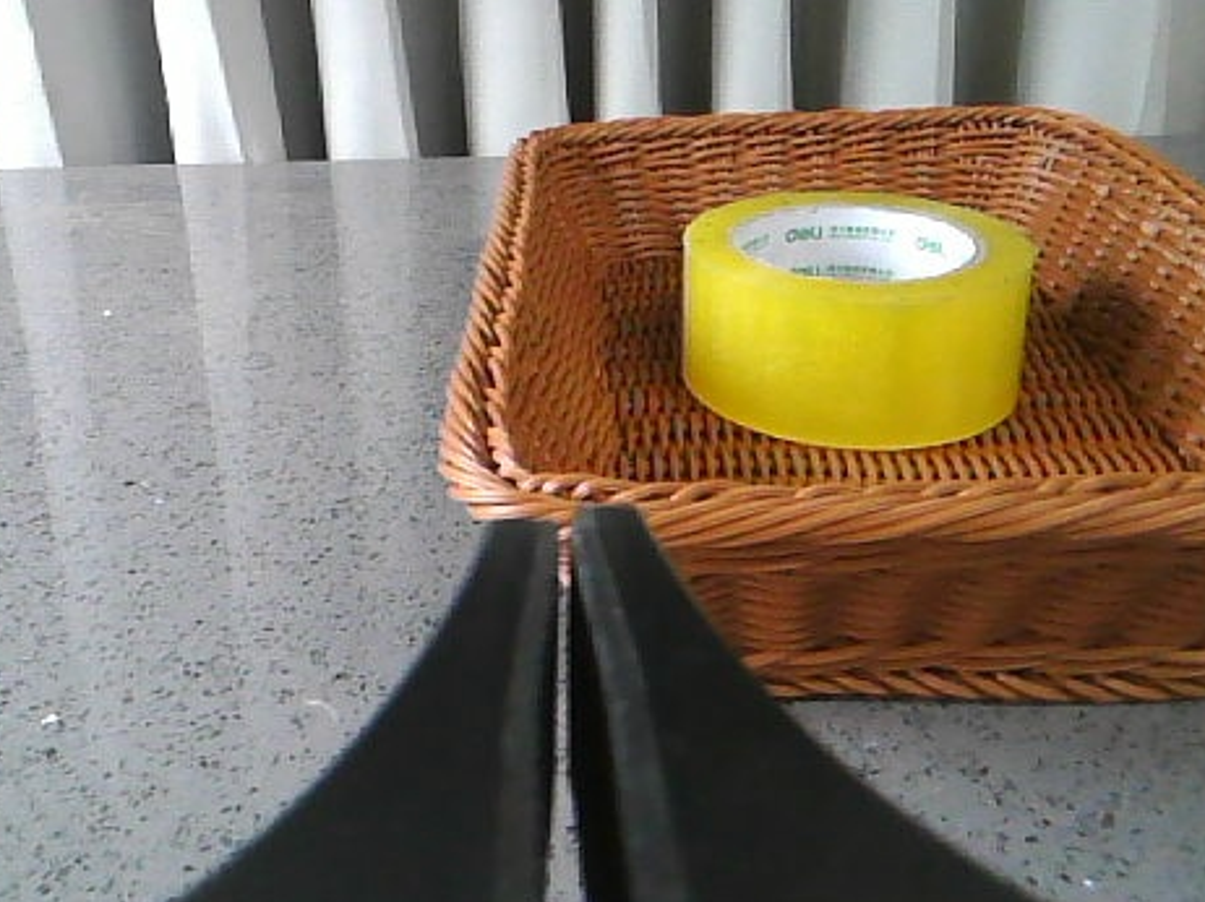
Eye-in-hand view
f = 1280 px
<question>What gripper opening do I need for the tape? Answer in a sentence.</question>
<answer>The real width of the tape is roughly 10.6 cm.</answer>
<question>Depth of the tape from the viewer? Answer in a sentence.</question>
<answer>From the viewpoint of this photo, the tape is 37.6 cm away.</answer>
